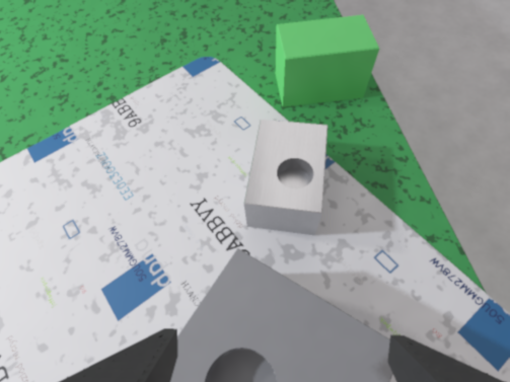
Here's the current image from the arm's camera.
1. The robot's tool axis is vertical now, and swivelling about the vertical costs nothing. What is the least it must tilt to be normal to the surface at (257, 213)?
90°
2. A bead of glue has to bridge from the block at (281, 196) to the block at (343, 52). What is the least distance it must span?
0.05 metres
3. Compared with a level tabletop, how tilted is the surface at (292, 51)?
0°
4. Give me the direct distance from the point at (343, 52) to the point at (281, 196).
0.14 metres
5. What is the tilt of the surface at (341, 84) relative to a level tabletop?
90°
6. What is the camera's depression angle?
60°
